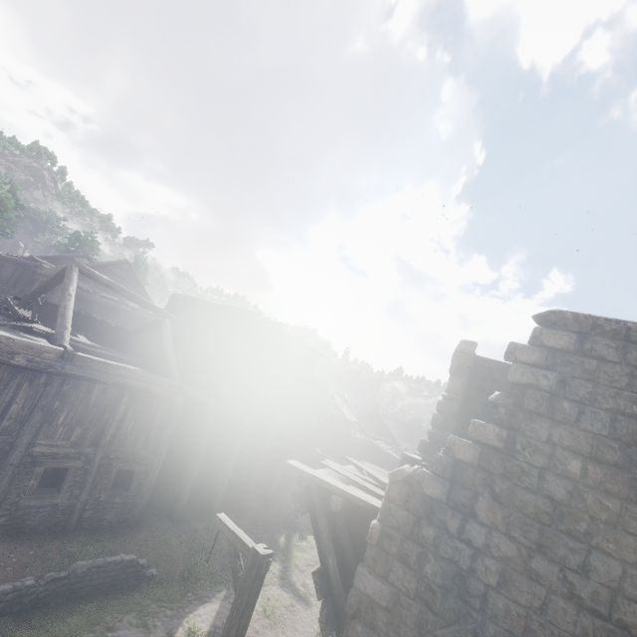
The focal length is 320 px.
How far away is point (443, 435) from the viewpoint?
8.84 m

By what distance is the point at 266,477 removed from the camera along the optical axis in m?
23.5

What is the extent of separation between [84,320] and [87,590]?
1301cm

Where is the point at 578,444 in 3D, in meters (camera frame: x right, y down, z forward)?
(4.31, 2.09, 5.28)

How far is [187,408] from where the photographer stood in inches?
816

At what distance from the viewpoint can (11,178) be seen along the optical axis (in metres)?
42.3

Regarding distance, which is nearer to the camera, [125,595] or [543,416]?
[543,416]

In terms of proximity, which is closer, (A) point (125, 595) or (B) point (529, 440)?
(B) point (529, 440)

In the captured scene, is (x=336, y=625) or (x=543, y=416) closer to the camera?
(x=543, y=416)

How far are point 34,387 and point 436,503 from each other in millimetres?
12167

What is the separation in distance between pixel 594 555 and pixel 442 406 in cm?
504

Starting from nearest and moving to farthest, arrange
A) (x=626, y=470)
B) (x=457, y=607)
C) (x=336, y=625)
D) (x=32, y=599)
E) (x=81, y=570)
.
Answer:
(x=626, y=470)
(x=457, y=607)
(x=336, y=625)
(x=32, y=599)
(x=81, y=570)

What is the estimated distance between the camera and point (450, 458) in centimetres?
596

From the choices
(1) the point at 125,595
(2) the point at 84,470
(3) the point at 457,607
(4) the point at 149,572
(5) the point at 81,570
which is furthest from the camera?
(2) the point at 84,470

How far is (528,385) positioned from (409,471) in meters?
2.74

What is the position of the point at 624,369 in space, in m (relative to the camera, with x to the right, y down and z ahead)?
(5.13, 0.86, 5.34)

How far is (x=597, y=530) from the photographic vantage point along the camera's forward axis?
4.86 meters

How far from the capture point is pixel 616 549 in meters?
4.70

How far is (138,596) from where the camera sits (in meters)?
9.87

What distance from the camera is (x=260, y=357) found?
60.5 ft

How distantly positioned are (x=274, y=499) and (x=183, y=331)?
13178 millimetres

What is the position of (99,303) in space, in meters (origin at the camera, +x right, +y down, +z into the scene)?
(-17.43, -1.23, 25.30)

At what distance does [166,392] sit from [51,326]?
7297mm
